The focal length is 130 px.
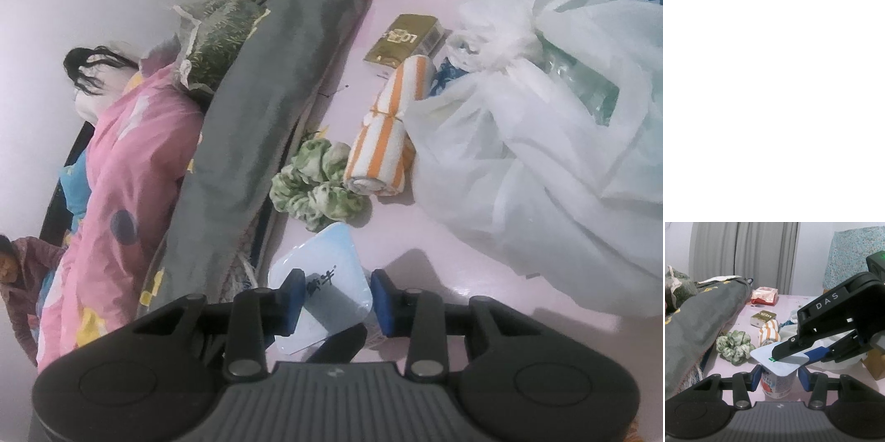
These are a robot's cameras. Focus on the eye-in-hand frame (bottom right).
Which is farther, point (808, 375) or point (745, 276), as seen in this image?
point (745, 276)

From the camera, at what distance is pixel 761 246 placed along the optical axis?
203.1cm

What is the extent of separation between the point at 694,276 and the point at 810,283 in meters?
2.466

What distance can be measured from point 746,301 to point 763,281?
2.016m

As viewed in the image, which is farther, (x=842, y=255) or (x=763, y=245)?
(x=763, y=245)

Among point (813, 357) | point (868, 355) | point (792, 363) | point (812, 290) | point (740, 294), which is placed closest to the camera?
point (792, 363)

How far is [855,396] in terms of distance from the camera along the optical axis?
5.6cm

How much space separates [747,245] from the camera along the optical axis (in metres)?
2.020

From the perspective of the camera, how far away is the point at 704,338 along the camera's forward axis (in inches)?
9.03

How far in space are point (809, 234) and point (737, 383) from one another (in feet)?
7.937

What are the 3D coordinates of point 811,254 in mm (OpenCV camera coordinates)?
(608, -1363, 1847)

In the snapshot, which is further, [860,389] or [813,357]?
[813,357]

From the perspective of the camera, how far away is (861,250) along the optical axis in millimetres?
1007

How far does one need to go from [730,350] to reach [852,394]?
228mm

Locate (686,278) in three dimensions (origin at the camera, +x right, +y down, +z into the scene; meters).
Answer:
(-0.527, -0.321, 0.567)

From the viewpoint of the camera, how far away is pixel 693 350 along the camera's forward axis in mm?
190

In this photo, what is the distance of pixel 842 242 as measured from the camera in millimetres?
1331

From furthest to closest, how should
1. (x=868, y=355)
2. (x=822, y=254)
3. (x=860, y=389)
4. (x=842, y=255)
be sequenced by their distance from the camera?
(x=822, y=254) > (x=842, y=255) > (x=868, y=355) > (x=860, y=389)

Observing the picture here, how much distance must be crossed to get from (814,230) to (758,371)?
243.4 cm

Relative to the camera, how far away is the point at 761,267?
88.47 inches

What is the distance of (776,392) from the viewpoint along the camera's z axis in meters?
0.138

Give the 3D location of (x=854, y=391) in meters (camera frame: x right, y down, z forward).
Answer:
(0.049, 0.037, 0.061)

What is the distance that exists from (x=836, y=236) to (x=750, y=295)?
197.6 centimetres
